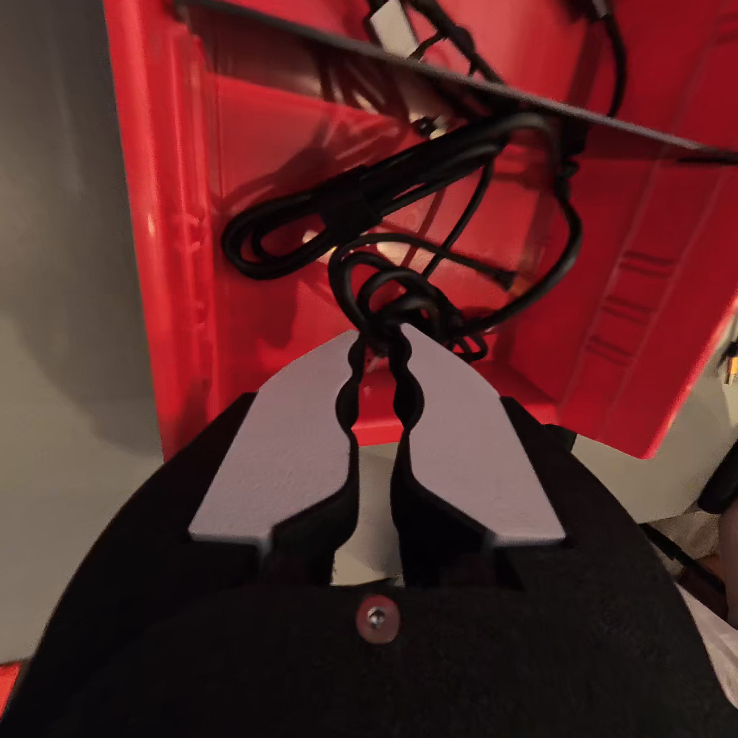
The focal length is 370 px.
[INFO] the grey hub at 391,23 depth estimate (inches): 5.4
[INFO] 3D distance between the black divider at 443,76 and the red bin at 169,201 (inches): 3.0
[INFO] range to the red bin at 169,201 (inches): 3.3
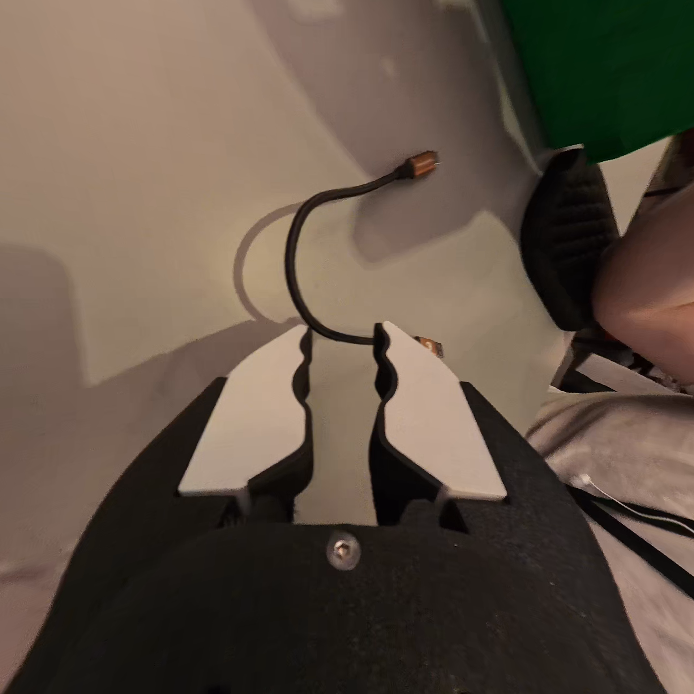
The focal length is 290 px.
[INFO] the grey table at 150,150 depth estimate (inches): 4.8
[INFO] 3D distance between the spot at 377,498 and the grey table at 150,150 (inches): 10.0
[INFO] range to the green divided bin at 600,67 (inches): 7.8
